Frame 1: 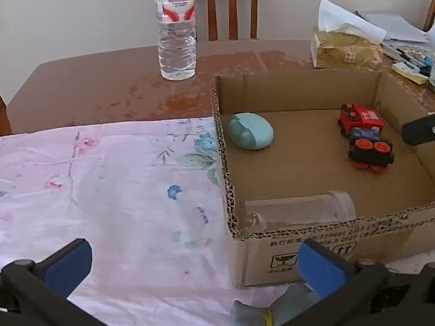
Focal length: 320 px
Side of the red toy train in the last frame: right.
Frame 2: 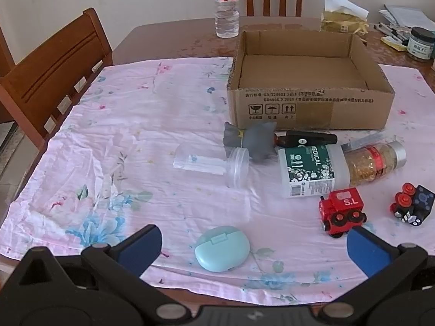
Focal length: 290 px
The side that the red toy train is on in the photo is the right.
